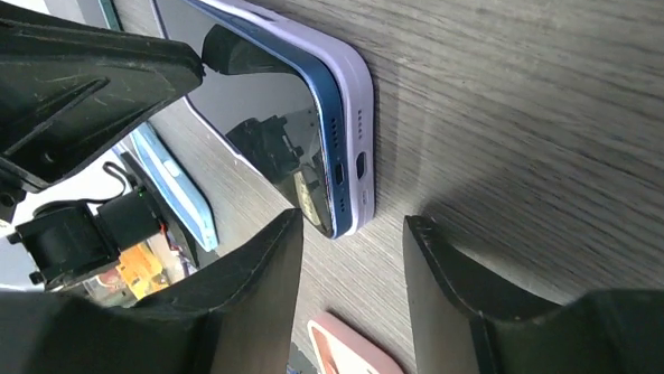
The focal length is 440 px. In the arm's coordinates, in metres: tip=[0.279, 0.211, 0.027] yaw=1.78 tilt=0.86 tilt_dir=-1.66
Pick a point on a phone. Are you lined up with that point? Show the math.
Phone: pixel (274, 103)
Where the gripper would land if it went straight down: (373, 210)
Offset right in the picture ≈ -0.040 m
Offset up in the picture ≈ 0.030 m
Picture right, in the arm's axes = (cos(yaw), sin(yaw)) = (cos(1.78), sin(1.78)) = (-0.208, 0.978)
Picture up, in the arm's axes = (-sin(yaw), cos(yaw)) = (-0.978, -0.208)
Move = offset right · picture right + offset up · picture up = -0.040 · (-0.208, 0.978) + 0.030 · (-0.978, -0.208) = (-0.021, -0.045) m
New position = tip + move = (0.279, 0.211) + (-0.021, -0.045) = (0.258, 0.166) m
Distance to move = √((-0.021)² + (-0.045)²) = 0.050 m
Lined up (within 0.02 m)? 0.050 ≥ 0.02, so no
